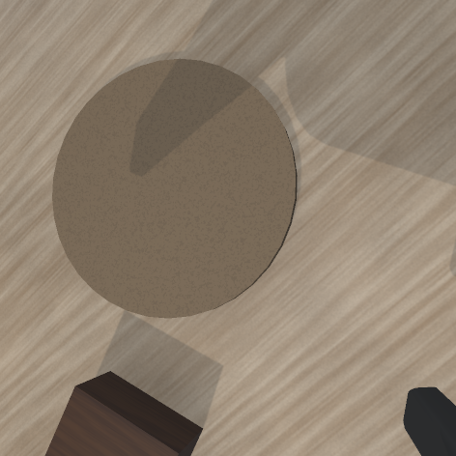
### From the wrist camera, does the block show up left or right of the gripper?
Left.

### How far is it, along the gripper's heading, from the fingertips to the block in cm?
3.3 cm.

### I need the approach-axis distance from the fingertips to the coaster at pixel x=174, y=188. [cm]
8.0 cm.

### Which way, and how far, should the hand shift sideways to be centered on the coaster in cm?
0.3 cm right.

